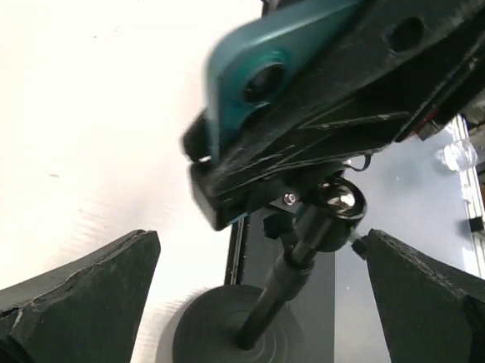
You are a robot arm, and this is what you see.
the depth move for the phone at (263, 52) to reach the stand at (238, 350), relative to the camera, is farther
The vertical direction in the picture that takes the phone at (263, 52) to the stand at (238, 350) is down.
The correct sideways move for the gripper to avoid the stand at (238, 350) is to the right.
